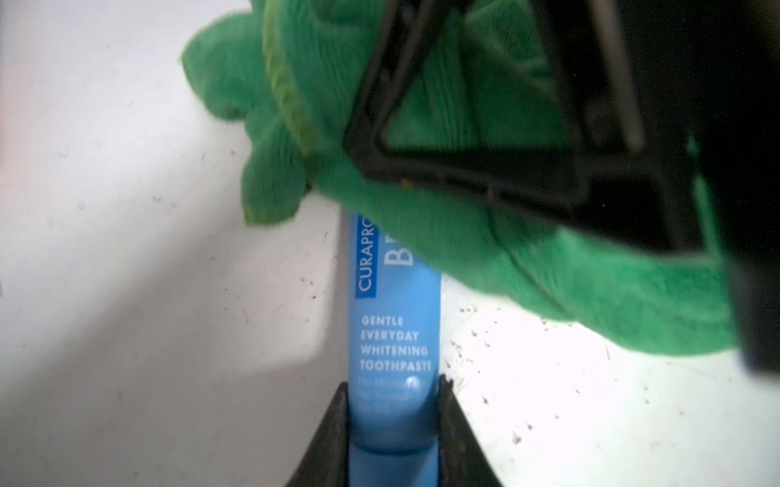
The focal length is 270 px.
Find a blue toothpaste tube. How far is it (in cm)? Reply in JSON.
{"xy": [394, 286], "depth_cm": 9.2}
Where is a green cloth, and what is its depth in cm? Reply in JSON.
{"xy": [672, 313], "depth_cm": 8.0}
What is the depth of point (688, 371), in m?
0.103
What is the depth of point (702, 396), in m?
0.102
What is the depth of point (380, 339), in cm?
8.8
